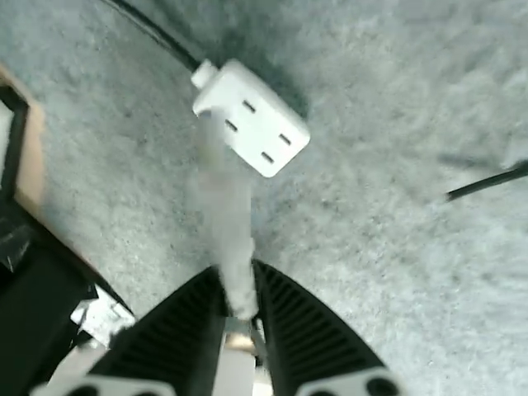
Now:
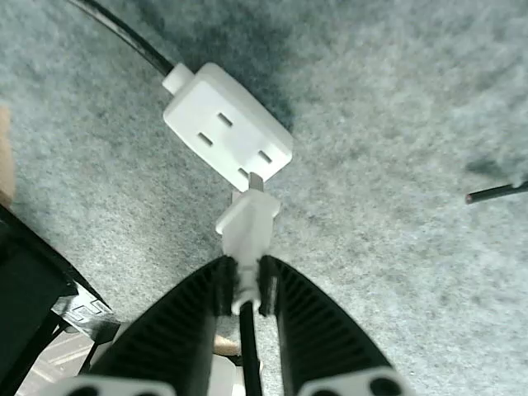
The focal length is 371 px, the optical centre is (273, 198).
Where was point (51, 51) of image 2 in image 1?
[86, 57]
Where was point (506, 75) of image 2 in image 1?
[488, 55]
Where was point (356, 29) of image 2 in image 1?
[355, 23]
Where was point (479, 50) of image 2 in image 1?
[463, 33]
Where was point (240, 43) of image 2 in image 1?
[256, 41]
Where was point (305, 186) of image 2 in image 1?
[319, 170]
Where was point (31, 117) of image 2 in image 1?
[64, 119]
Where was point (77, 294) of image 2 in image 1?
[97, 297]
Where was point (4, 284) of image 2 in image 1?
[30, 286]
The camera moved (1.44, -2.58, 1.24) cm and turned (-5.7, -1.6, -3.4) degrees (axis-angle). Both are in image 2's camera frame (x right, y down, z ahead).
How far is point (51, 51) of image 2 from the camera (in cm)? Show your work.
Same point in image 1: (86, 57)
Lens distortion: small
Without the rotation = (86, 57) rotated by (5.7, 1.6, 3.4) degrees = (101, 4)
Parallax in x = 101 - 51 = 50 px
Pixels from centre = 101 - 273 = -172 px
Depth = (focal length × move right - pixels from centre × move ahead) / parallax = (371 × 1.44 - (-172) × 1.24) / 50 = (534.24 - (-213.28)) / 50 = 747.52 / 50 = 15.0 cm
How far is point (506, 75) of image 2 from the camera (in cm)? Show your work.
Same point in image 1: (488, 55)
Lens distortion: small
Without the rotation = (488, 55) rotated by (5.7, 1.6, 3.4) degrees = (522, 22)
Parallax in y = 22 - 75 = -53 px
Pixels from centre = 22 - 198 = -176 px
Depth = (focal length × move down - pixels from centre × move ahead) / parallax = (371 × (-2.58) - (-176) × 1.24) / (-53) = (-957.18 - (-218.24)) / (-53) = -738.94 / (-53) = 13.9 cm
